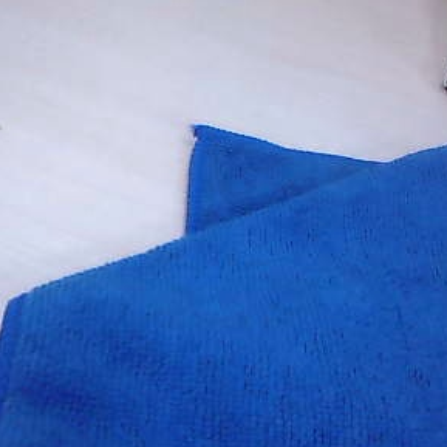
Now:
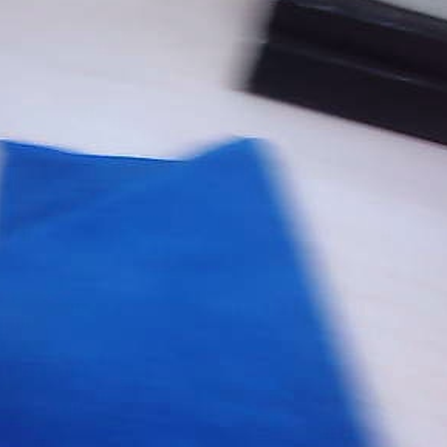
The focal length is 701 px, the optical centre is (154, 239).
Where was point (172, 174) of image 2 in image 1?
[381, 175]
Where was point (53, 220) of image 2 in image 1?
[264, 213]
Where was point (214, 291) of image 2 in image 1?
[431, 303]
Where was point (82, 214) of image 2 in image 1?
[293, 210]
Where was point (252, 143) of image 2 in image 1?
out of view
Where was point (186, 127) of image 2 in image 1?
[385, 125]
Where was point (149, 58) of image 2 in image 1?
[344, 48]
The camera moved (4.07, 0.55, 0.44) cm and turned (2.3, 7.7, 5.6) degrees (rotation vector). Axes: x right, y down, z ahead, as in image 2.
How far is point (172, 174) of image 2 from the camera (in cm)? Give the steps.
Same point in image 1: (381, 175)
Lens distortion: small
Corrected for the turn = (381, 175) rotated by (-2.3, -7.7, -5.6) degrees = (275, 188)
Shift in x = 275 - 172 = 103 px
Pixels from centre = 275 - 154 = 121 px
Depth = (focal length · move right - pixels from centre · move ahead) / shift = (701 · 4.07 - 121 · 0.44) / 103 = (2853.07 - 53.24) / 103 = 2799.83 / 103 = 27.2 cm
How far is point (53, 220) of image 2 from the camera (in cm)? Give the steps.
Same point in image 1: (264, 213)
Lens distortion: small
Corrected for the turn = (264, 213) rotated by (-2.3, -7.7, -5.6) degrees = (167, 235)
Shift in x = 167 - 53 = 114 px
Pixels from centre = 167 - 154 = 13 px
Depth = (focal length · move right - pixels from centre · move ahead) / shift = (701 · 4.07 - 13 · 0.44) / 114 = (2853.07 - 5.72) / 114 = 2847.35 / 114 = 25.0 cm
